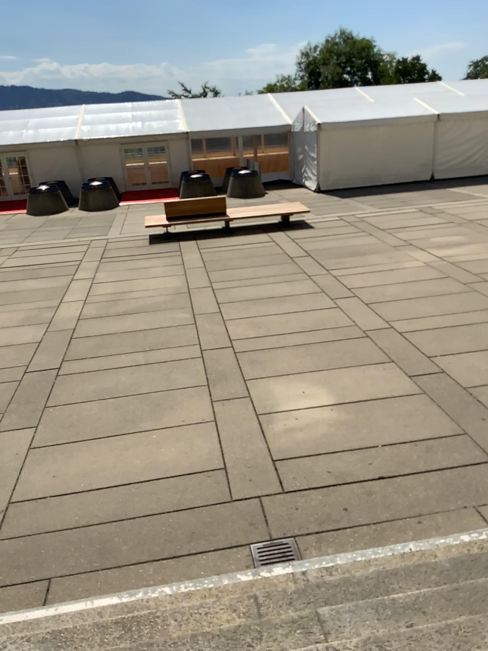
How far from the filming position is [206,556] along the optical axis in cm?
352

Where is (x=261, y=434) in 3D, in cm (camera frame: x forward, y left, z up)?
(476, -17, -103)

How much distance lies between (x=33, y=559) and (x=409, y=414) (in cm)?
322

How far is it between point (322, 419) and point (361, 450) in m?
0.55

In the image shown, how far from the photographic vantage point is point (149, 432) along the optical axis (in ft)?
16.2

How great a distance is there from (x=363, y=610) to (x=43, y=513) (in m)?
2.48

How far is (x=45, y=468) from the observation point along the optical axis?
4512 mm

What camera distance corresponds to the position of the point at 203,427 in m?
4.97

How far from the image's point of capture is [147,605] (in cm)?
291

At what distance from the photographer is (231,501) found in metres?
3.96

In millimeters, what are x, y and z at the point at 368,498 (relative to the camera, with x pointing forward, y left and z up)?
(3896, -912, -1307)

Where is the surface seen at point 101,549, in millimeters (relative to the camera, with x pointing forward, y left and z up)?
(3619, 953, -1558)

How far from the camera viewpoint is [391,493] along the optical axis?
3.92 meters

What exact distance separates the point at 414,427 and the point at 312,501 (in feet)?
4.14

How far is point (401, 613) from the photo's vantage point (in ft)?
8.03

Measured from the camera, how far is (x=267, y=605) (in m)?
2.74
